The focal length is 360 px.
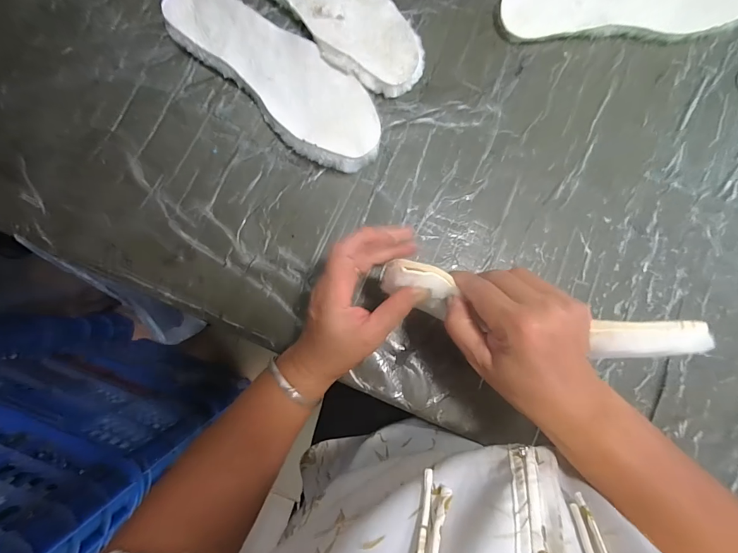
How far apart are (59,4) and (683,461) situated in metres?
0.71

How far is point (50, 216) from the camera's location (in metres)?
0.36

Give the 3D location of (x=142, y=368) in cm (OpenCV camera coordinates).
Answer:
(-68.7, 27.5, 110.4)

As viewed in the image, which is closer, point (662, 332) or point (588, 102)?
point (662, 332)

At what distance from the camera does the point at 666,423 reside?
0.35 m

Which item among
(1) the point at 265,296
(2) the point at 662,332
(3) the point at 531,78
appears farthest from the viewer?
(3) the point at 531,78

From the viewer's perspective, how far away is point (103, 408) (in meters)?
0.60

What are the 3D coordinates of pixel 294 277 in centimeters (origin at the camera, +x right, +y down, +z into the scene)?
(-7.5, 0.1, 36.3)

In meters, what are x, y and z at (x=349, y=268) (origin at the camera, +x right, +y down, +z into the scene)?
(-0.014, -0.007, 0.270)

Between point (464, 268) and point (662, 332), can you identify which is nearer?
point (662, 332)

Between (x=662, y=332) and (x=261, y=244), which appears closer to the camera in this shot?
(x=662, y=332)

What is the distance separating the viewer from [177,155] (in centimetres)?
37.6

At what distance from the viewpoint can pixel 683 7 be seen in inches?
15.35

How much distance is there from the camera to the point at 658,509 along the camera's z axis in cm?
23.1

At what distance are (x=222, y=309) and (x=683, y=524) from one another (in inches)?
14.92

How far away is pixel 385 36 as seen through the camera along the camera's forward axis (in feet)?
1.24

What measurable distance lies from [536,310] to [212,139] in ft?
1.16

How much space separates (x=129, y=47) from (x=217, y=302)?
0.30 m

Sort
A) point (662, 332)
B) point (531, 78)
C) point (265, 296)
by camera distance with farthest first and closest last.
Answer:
point (531, 78) > point (265, 296) > point (662, 332)

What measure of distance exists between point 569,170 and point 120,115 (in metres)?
0.48

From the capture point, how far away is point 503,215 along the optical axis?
0.38 m

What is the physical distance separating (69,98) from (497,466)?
0.52 m

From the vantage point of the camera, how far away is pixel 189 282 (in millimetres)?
355
